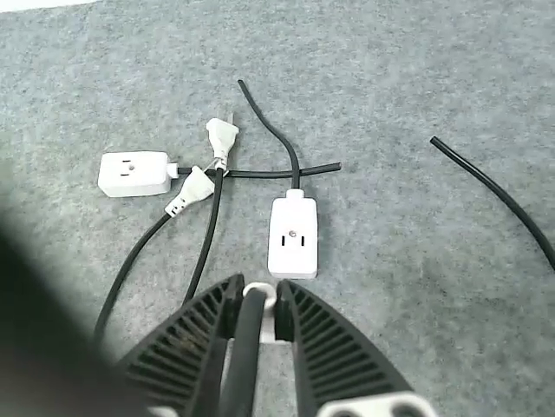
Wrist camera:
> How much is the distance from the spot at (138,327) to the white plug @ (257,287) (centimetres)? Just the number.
17.2
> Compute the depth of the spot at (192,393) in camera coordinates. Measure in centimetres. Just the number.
7.8
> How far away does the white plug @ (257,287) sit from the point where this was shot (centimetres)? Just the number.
12.2
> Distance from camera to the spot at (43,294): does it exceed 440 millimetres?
no
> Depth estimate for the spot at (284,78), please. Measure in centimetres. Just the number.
32.6
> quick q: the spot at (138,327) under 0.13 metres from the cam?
no
